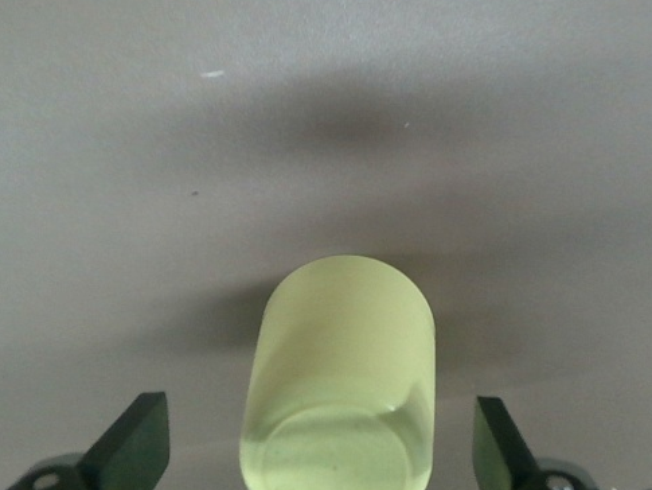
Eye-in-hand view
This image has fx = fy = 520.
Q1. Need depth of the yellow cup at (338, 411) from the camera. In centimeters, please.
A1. About 14.1 centimeters from the camera.

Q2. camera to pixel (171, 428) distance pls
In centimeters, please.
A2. Depth: 24.9 centimeters.

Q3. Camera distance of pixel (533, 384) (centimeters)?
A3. Looks like 22.8 centimeters.

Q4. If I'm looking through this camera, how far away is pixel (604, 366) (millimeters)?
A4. It's 223 millimeters away.

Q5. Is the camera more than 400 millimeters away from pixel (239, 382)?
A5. No

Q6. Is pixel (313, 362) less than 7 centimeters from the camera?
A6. No

